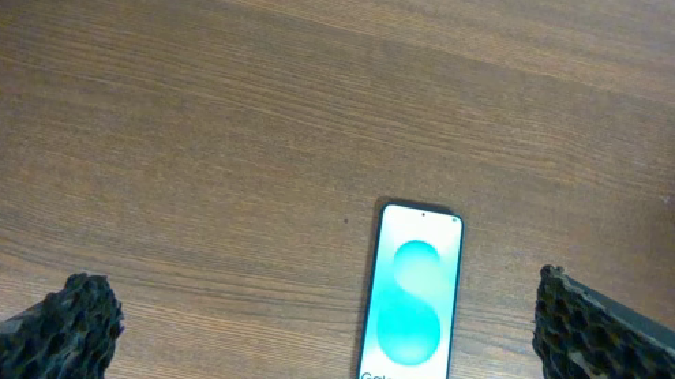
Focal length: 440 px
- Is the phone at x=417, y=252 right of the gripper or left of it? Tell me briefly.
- Right, as far as I can tell.
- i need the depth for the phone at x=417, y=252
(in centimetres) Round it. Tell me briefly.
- Depth: 39cm.
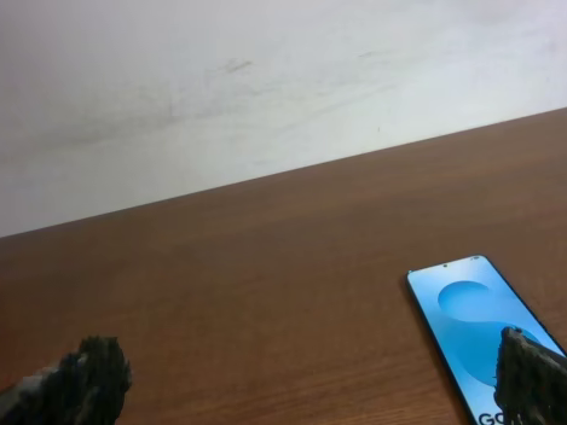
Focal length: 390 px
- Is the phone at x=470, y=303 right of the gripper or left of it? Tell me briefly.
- Right, as far as I can tell.
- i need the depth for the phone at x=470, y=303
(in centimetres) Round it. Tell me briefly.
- Depth: 31cm.
